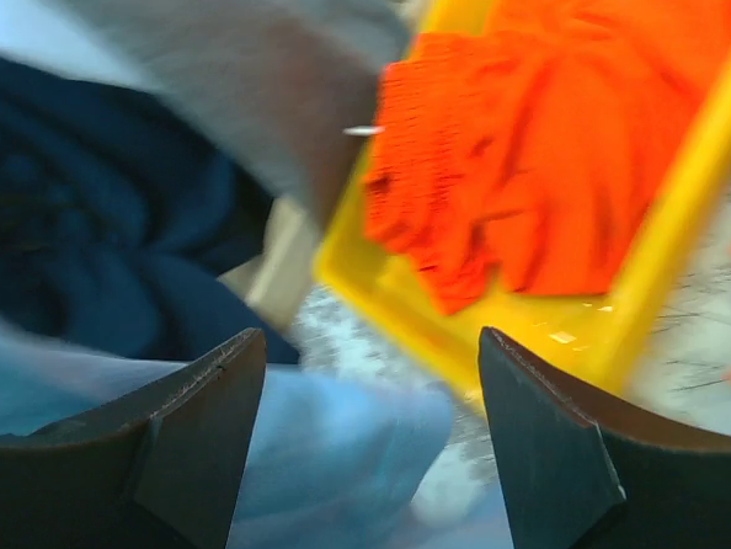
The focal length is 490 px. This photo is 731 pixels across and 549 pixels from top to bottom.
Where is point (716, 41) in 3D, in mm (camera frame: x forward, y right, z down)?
(224, 167, -111)

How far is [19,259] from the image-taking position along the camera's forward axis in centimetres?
45.8

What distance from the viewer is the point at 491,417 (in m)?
0.13

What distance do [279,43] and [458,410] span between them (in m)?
0.27

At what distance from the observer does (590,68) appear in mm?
241

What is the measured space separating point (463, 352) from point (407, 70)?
0.20 meters

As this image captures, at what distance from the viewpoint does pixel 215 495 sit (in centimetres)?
10.4

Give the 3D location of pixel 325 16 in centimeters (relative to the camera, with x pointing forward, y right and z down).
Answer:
(35.9, -3.0, -19.2)

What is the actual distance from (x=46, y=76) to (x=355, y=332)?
0.45 meters

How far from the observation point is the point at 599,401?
0.09 metres

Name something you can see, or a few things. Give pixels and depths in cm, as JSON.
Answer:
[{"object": "orange shorts", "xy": [535, 161], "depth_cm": 25.6}]

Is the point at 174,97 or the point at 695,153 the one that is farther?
the point at 174,97

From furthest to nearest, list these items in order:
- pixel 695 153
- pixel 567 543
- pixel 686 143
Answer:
pixel 686 143 → pixel 695 153 → pixel 567 543

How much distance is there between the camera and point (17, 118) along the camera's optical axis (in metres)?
0.51

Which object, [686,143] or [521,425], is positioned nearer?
[521,425]

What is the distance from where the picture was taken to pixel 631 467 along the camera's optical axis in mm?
59

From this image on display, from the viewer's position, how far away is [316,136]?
0.35m

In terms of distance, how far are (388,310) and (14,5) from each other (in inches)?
21.31
